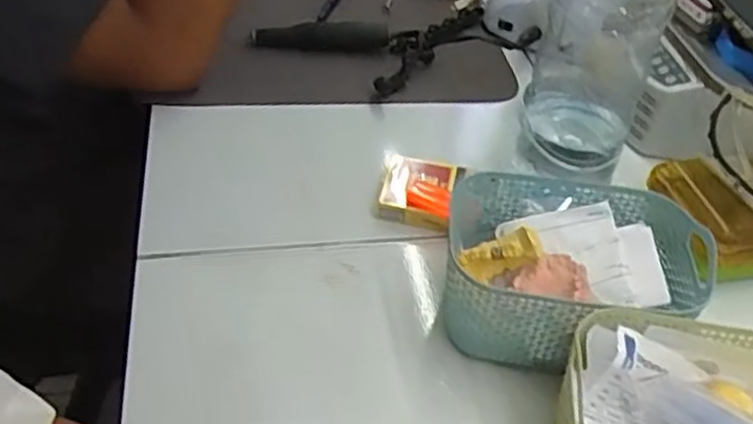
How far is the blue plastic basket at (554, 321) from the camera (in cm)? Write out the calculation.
Edges: (446, 270), (716, 270)
Real size: about 18.8 cm
Size in pixels = 716 - 446 = 270 px
Focal length: about 740 px
Depth = focal length * real size / size in pixels = 740 * 18.8 / 270 = 51.5 cm
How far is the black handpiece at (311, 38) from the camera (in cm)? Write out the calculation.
Edges: (250, 36), (389, 36)
Real size: about 14.8 cm
Size in pixels = 389 - 250 = 139 px
Depth = focal length * real size / size in pixels = 740 * 14.8 / 139 = 78.8 cm
